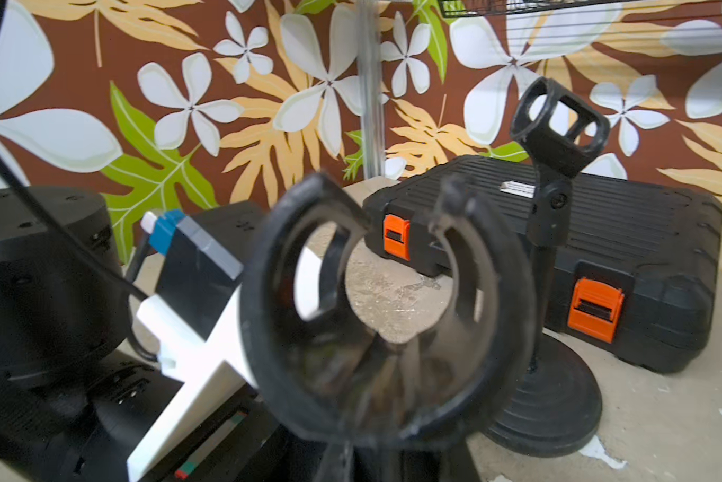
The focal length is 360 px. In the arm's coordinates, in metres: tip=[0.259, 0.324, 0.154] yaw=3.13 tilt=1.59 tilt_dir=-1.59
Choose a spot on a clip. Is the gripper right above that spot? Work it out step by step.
Clip: at (377, 418)
Going straight down, the gripper lands at: (389, 440)
Offset right in the picture ≈ -0.001 m
Offset up in the picture ≈ -0.022 m, ignoring height (the point only appears above the landing spot because of the viewpoint)
Picture right, in the arm's axes = (cos(yaw), sin(yaw)) = (cos(3.13), sin(3.13)) = (-1.000, 0.012)
Picture up, in the arm's axes = (-sin(yaw), cos(yaw)) = (-0.012, -1.000)
Move = offset right · picture right + offset up · picture up = -0.001 · (-1.000, 0.012) + (-0.022) · (-0.012, -1.000) = (0.001, 0.022) m
Target = tip + move = (0.259, 0.324) + (0.001, 0.022) = (0.260, 0.346) m
Distance to move = √(0.001² + 0.022²) = 0.022 m
Lined up (within 0.02 m)? 0.022 ≥ 0.02, so no
